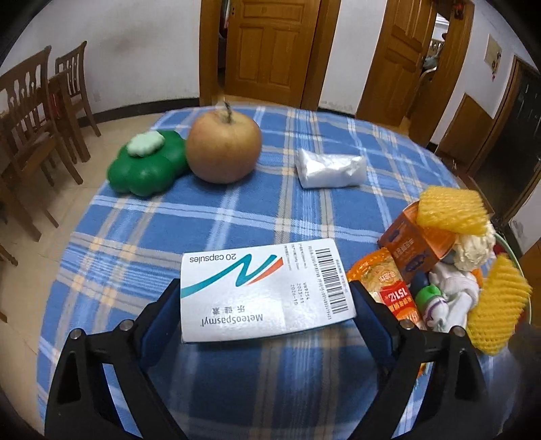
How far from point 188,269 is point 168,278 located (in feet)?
0.11

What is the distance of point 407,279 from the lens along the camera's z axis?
0.434 feet

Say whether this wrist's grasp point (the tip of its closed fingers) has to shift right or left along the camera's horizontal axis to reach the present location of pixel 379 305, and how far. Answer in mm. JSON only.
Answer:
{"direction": "right", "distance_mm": 52}

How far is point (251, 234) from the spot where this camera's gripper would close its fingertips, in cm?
3.9

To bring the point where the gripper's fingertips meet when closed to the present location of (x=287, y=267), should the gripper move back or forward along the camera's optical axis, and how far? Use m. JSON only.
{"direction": "back", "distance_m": 0.022}

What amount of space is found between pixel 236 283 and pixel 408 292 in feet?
0.38

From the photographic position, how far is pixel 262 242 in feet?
0.50

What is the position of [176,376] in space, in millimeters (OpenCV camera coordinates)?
(-53, 88, 87)

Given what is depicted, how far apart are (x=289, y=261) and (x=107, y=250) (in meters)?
0.14

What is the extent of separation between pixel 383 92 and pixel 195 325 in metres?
2.37

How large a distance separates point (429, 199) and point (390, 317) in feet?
0.34

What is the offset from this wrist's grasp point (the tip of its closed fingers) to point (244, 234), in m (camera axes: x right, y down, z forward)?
(-0.017, -0.027, 0.025)

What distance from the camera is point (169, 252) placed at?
13.8cm

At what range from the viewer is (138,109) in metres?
1.42

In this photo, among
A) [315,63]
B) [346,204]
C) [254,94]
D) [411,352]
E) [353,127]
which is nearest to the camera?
[411,352]

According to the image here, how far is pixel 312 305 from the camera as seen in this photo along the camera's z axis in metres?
0.10

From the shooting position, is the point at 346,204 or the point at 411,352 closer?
the point at 411,352

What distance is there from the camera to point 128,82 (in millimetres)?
1183

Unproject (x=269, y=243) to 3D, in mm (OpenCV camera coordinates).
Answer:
(2, 14, 153)

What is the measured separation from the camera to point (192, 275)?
103mm

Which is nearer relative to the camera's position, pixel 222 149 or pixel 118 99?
pixel 222 149

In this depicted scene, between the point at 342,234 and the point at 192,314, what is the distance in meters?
0.13

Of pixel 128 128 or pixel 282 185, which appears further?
pixel 128 128

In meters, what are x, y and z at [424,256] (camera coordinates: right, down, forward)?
(0.114, 0.023, 0.118)

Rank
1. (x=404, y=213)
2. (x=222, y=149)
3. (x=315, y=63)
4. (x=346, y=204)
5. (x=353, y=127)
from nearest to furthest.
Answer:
(x=404, y=213)
(x=222, y=149)
(x=346, y=204)
(x=353, y=127)
(x=315, y=63)

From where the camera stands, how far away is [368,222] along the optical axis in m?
0.18

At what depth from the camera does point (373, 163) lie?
24.2 cm
